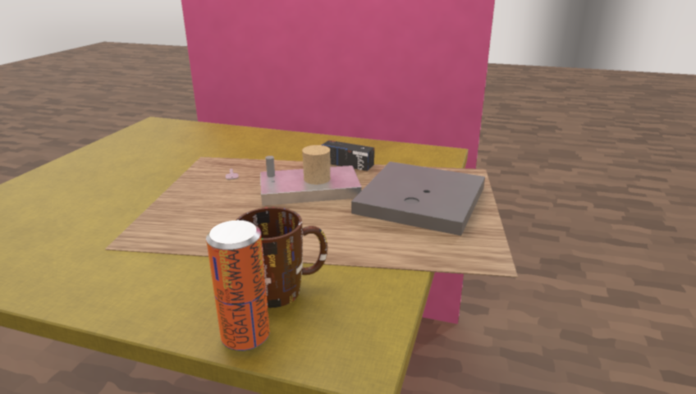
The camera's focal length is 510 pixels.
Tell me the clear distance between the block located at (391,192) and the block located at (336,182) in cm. 0.7
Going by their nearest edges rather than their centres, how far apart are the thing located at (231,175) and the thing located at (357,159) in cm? 16.4
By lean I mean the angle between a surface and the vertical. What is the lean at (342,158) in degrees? 0
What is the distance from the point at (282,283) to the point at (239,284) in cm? 9.7
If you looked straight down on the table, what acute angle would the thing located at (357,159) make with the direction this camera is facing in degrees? 64
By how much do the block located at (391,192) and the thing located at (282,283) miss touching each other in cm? 18.2
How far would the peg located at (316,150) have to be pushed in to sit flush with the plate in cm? 5.4
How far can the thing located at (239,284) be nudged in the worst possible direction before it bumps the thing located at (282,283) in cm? 1.9
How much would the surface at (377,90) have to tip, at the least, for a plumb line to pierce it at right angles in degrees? 90
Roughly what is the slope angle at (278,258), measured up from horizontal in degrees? 88
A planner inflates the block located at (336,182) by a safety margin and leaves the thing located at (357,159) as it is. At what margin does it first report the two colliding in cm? 3.3
